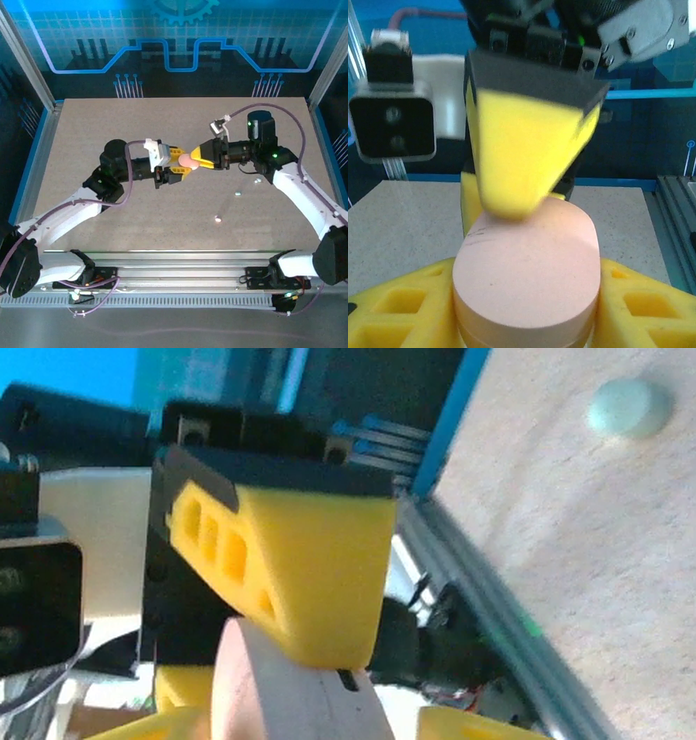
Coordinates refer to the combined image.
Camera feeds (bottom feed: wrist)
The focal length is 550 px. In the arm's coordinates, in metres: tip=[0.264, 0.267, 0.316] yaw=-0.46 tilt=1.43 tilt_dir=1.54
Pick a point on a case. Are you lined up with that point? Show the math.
Case: pixel (302, 735)
Spot straight below the gripper: (312, 733)
Error right in the picture ~ 0.007 m
Error up in the picture ~ -0.003 m
Picture right, in the arm's axes = (cos(yaw), sin(yaw)) = (cos(-0.46), sin(-0.46)) = (0.896, -0.444)
Picture up, in the arm's axes = (-sin(yaw), cos(yaw)) = (0.444, 0.896)
Move = error right * picture right + error up * picture up = 0.007 * (0.896, -0.444) + (-0.003) * (0.444, 0.896) = (0.005, -0.006) m
Target = tip + move = (0.264, 0.267) + (0.005, -0.006) = (0.269, 0.261) m
Length of the move = sqrt(0.005**2 + (-0.006)**2) = 0.008 m
Lined up (within 0.02 m)? 0.008 < 0.02, so yes
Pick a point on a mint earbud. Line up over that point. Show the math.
Mint earbud: pixel (629, 409)
Spot straight below the gripper: (312, 733)
Error right in the picture ~ -0.079 m, after correcting for the viewing angle (in raw pixels, the point is right of the landing spot)
Error up in the picture ~ 0.284 m
Picture right, in the arm's axes = (cos(yaw), sin(yaw)) = (cos(-0.46), sin(-0.46)) = (0.896, -0.444)
Picture up, in the arm's axes = (-sin(yaw), cos(yaw)) = (0.444, 0.896)
Move = error right * picture right + error up * picture up = -0.079 * (0.896, -0.444) + 0.284 * (0.444, 0.896) = (0.055, 0.290) m
Target = tip + move = (0.264, 0.267) + (0.055, 0.290) = (0.319, 0.557) m
Length of the move = sqrt(0.055**2 + 0.290**2) = 0.295 m
Lined up before the move (within 0.02 m)? 0.295 >= 0.02, so no
